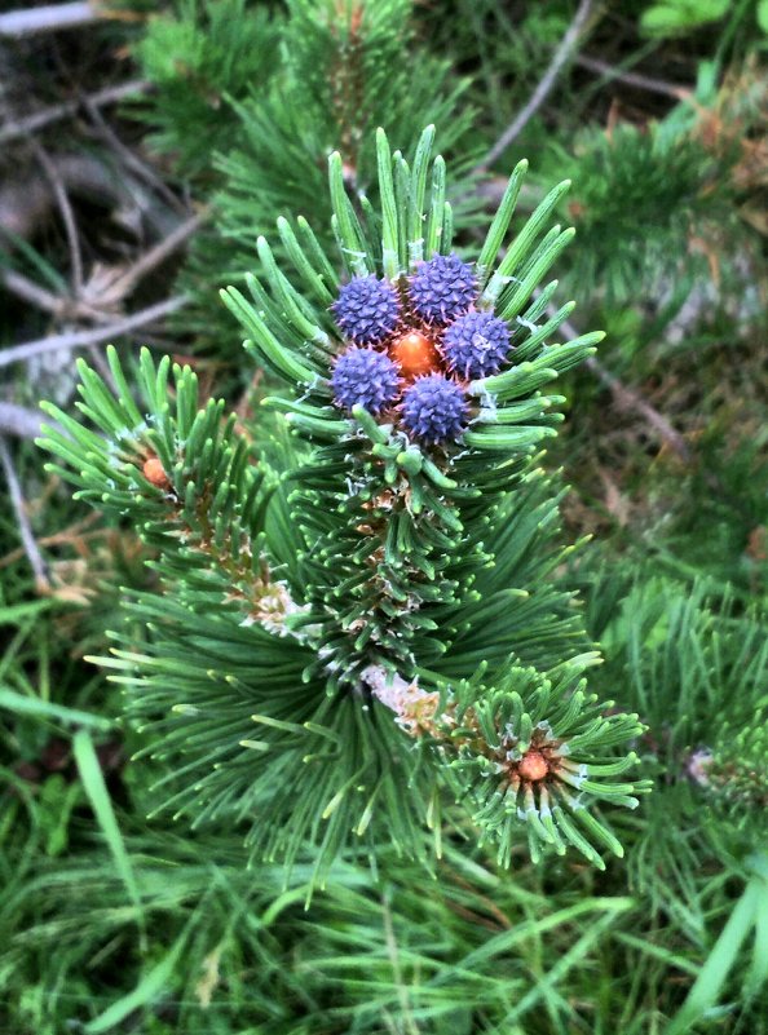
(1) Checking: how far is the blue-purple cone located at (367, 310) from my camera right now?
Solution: 0.17 m.
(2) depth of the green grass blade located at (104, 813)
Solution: 0.29 m.
